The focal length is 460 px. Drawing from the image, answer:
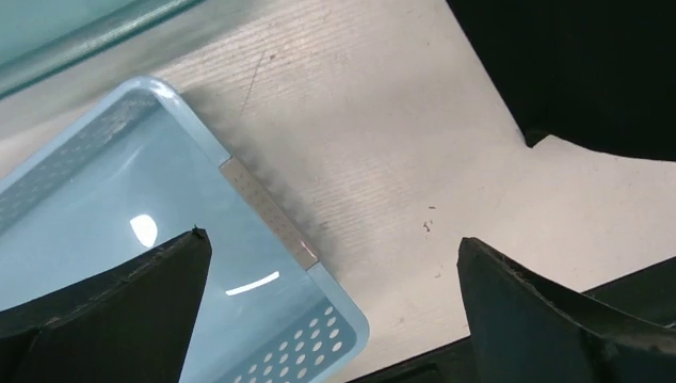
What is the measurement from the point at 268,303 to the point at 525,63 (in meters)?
0.264

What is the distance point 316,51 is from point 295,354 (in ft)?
0.711

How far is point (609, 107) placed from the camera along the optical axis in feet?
0.836

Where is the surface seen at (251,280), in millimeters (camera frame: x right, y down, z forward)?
(-67, 69, 360)

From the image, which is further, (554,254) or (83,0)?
(554,254)

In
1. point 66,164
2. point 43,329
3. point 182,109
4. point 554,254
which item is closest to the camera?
point 43,329

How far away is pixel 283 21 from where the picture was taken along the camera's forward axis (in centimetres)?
32.6

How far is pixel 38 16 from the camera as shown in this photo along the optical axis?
1.009 feet

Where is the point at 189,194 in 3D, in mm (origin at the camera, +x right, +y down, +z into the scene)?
(-109, 2, 342)

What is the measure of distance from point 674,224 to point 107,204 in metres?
0.466

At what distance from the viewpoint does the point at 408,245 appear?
1.220 feet

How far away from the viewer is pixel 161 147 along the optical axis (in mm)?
333

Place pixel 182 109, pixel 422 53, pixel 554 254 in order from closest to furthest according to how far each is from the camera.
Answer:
1. pixel 182 109
2. pixel 422 53
3. pixel 554 254

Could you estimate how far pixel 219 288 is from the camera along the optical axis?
35.9 cm

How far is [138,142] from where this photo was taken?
0.330m

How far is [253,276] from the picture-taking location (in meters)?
0.360

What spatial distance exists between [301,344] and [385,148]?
0.157m

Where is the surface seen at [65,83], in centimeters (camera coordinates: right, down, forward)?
(-18.7, -7.4, 31.9)

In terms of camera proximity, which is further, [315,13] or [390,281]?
[390,281]

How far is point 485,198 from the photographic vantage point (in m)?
0.370

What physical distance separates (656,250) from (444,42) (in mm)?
265

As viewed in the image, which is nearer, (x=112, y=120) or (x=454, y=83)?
(x=112, y=120)

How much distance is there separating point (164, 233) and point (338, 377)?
187 millimetres
